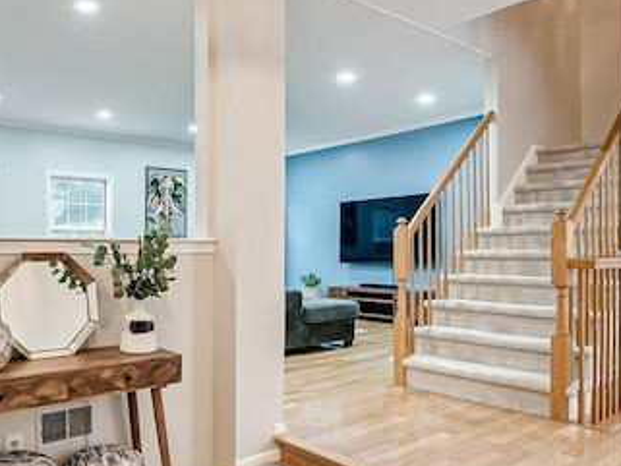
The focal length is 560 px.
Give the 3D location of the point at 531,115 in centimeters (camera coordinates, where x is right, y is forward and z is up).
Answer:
(204, 584, 112)

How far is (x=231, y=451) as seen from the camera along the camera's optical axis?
8.98 ft

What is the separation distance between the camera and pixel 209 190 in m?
2.85

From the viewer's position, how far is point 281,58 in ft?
9.68

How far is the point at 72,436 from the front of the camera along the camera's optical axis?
2.30 metres

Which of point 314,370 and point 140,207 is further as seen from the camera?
point 140,207

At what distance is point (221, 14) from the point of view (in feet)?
9.18

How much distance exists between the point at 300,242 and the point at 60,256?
733 cm

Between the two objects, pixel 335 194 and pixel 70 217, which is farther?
pixel 335 194

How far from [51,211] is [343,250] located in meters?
4.31

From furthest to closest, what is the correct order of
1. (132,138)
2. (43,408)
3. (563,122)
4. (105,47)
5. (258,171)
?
1. (132,138)
2. (563,122)
3. (105,47)
4. (258,171)
5. (43,408)

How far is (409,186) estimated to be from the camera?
8.02 m

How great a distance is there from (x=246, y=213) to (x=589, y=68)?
17.0 ft

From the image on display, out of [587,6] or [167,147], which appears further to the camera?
[167,147]

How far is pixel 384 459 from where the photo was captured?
8.90 feet

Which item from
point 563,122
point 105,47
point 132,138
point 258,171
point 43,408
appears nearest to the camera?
point 43,408

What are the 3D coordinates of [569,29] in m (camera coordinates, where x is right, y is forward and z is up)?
(2.57, 6.35, 2.07)

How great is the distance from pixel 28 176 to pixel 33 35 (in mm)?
3272

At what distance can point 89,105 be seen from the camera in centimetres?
610

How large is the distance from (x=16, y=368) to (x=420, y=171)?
6.64m

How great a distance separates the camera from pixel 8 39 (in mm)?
4144

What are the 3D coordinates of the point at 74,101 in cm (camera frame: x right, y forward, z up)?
(-265, 592, 148)

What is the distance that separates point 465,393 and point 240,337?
1922 millimetres
